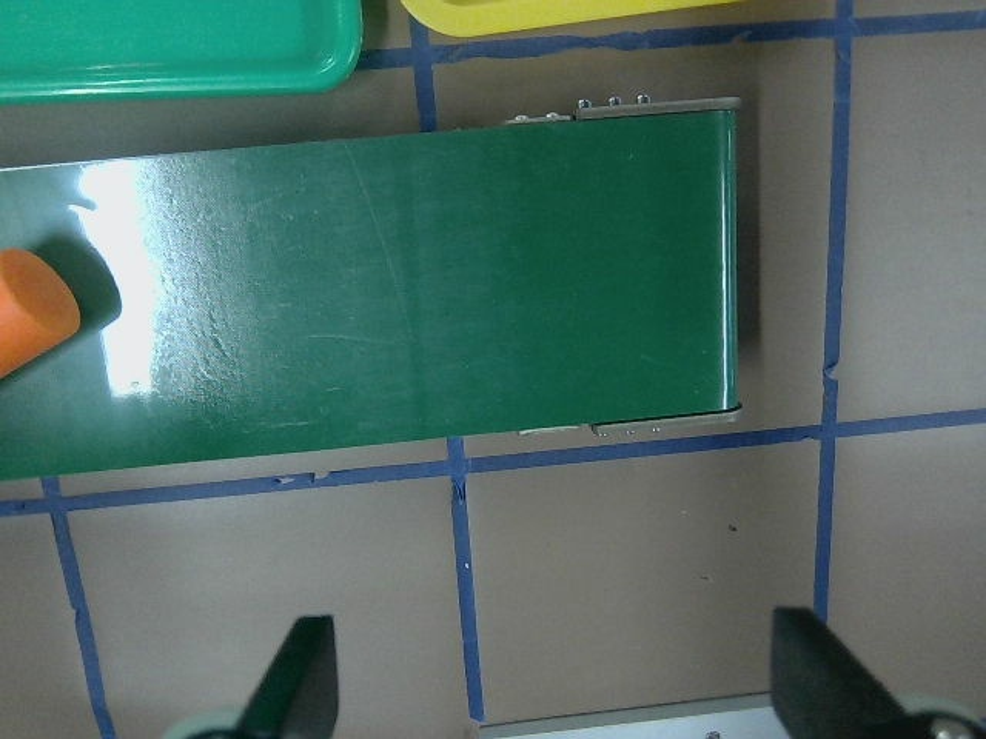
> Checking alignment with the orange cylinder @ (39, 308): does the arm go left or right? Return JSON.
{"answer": "left"}
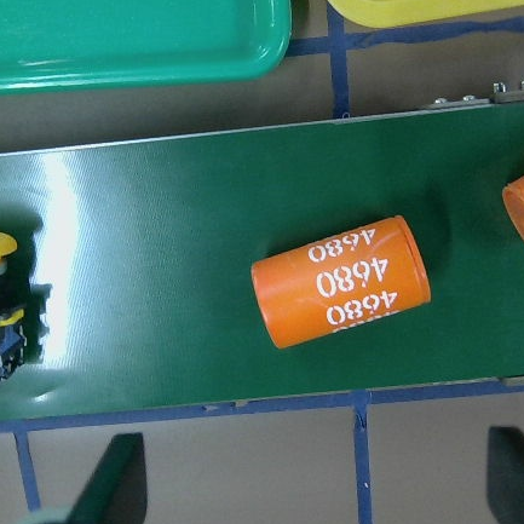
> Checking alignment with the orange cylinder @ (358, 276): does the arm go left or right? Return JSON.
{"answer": "right"}
